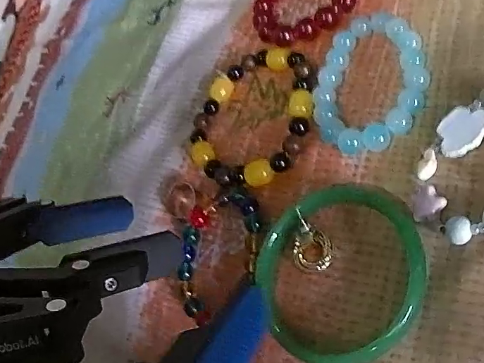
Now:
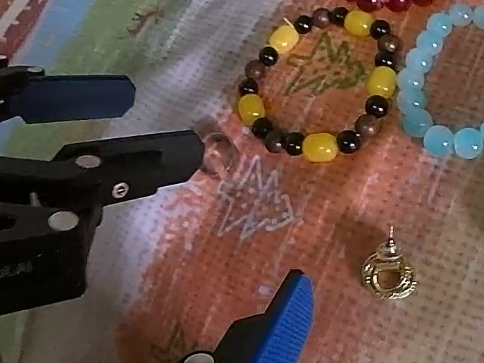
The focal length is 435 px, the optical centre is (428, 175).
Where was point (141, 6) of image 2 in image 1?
[110, 91]
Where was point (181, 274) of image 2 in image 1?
[169, 306]
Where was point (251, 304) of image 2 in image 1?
hidden
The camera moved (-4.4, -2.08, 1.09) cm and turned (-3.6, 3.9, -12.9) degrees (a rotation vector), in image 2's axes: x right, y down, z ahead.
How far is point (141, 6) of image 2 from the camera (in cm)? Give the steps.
In image 1: (110, 91)
Lens distortion: too large to triangulate
Depth by eye: about 22.5 cm
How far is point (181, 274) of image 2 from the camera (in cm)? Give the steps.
In image 1: (169, 306)
Lens distortion: too large to triangulate
Depth by eye: about 16.3 cm
